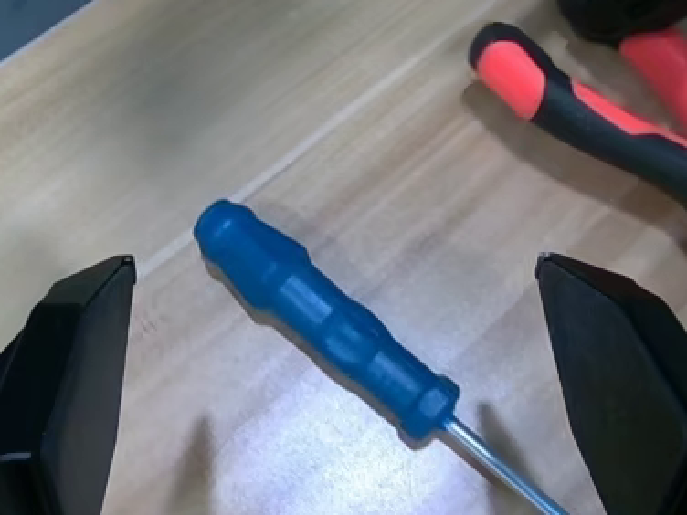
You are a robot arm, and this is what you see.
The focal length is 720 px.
Is the surface at 364,238 located more distant from the camera compared to the blue-handled screwdriver at 318,315? Reply YES or NO.

YES.

I need the actual distance from the blue-handled screwdriver at 318,315 to the surface at 494,148, not the on-screen one. (in cm) Roughly is fine.

8 centimetres.

Is it the surface at 176,430 or the surface at 494,148 that's farther from the camera?

The surface at 494,148.

Give me the depth of the surface at 658,114. (in cm) Roughly is fine.

23 centimetres.

For this image, determine the depth of the surface at 580,28. (in cm) Roughly is fine.

23 centimetres.

